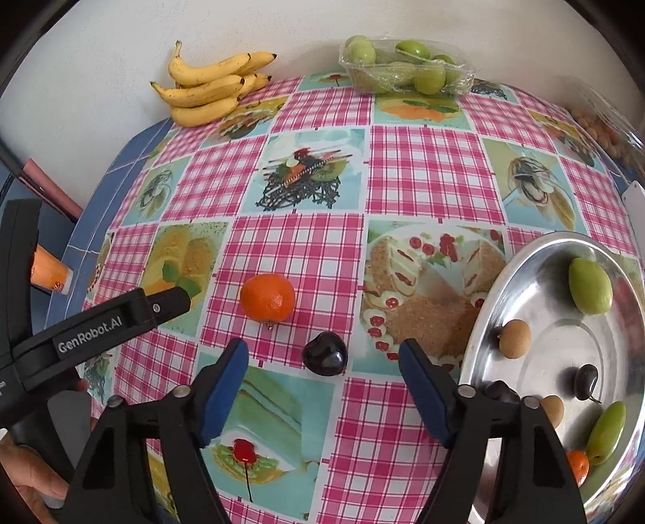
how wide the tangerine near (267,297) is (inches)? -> Around 1.4 in, I'd say.
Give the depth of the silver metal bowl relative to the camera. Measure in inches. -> Roughly 5.2 in.
